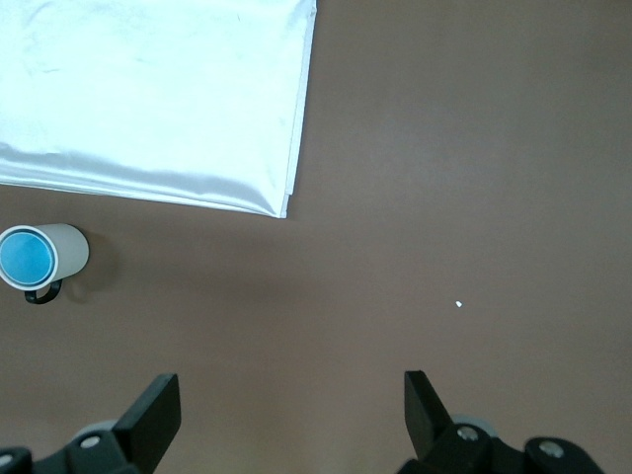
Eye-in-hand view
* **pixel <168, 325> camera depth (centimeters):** 64
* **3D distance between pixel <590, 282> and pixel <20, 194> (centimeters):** 94
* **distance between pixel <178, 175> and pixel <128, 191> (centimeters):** 8
